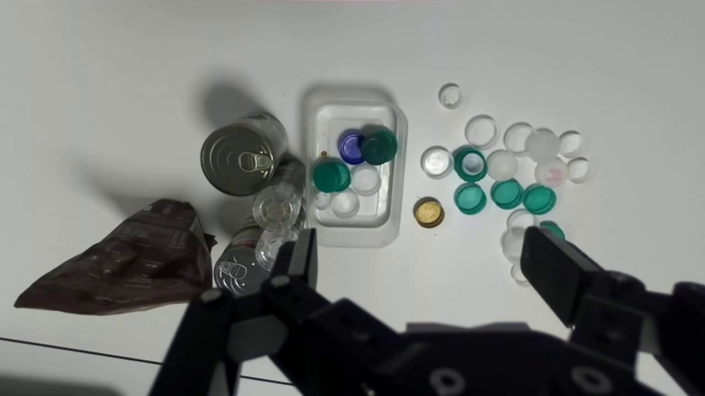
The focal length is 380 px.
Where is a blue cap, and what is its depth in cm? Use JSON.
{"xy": [351, 139], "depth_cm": 47.1}
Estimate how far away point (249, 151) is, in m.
0.379
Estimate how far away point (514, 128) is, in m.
0.477
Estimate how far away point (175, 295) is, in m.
0.408
